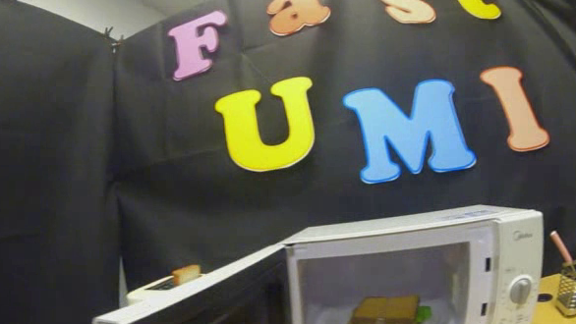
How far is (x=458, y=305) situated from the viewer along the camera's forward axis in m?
0.432

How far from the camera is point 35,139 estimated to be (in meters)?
0.766

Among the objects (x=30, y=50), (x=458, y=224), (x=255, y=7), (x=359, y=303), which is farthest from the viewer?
(x=255, y=7)

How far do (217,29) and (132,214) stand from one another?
2.812 feet

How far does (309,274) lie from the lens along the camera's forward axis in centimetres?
48.3

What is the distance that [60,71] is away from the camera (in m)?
0.910

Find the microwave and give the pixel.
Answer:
(416, 283)

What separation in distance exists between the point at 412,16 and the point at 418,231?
87.0 centimetres

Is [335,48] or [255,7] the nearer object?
[335,48]

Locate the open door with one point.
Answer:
(187, 314)

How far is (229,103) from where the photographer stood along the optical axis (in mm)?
1031

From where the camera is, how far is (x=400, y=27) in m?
0.919

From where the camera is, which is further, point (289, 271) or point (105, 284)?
point (105, 284)

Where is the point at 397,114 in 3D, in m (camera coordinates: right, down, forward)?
(0.312, -0.161, 0.869)

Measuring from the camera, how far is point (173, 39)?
1.166 metres

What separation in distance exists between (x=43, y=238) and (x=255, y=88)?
84.5 centimetres

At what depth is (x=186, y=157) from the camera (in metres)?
1.028

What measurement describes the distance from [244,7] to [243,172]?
0.746m

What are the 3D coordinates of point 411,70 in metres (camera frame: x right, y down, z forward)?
(0.379, -0.322, 0.884)
